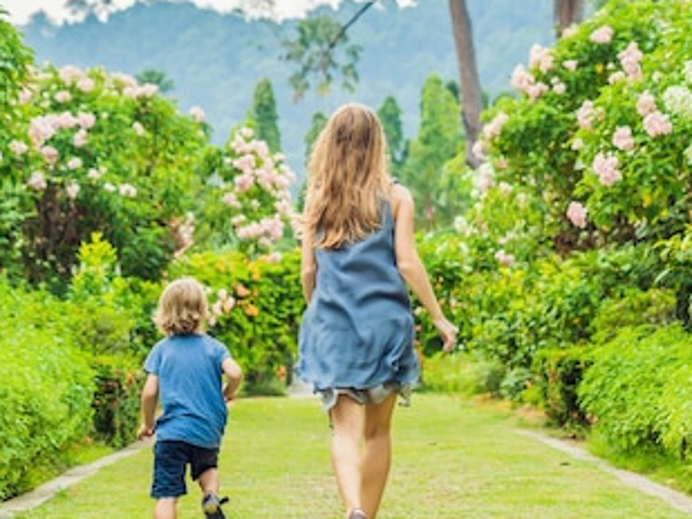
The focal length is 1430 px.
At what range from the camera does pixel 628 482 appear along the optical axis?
29.1ft

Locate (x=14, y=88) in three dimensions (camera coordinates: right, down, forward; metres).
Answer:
(-2.72, -1.40, 11.84)

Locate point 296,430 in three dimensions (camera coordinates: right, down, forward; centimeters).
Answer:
(-50, 175, 1461)

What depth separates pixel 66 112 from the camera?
1867cm

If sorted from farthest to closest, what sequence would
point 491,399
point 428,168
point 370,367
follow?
point 428,168 > point 491,399 > point 370,367

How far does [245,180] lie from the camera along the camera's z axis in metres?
22.1

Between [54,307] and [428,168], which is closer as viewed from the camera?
[54,307]

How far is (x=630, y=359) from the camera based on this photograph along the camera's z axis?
10.5 m

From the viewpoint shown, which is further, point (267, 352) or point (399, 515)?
point (267, 352)

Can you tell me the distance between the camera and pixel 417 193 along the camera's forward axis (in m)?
57.1

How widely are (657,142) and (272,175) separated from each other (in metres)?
11.7

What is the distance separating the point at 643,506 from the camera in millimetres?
7584

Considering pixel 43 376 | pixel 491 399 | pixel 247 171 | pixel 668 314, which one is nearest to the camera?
pixel 43 376

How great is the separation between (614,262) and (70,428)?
5.12 metres

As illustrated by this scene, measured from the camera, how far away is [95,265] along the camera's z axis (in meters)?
16.0

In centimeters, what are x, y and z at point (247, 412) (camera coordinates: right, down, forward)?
(-121, 189, 1760)

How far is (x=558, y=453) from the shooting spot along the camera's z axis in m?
11.1

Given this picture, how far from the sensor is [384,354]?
600 centimetres

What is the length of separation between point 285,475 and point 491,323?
6.24 metres

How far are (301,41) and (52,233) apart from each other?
11.0 meters

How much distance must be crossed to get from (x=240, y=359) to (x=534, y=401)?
22.4ft

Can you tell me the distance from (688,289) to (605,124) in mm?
1609
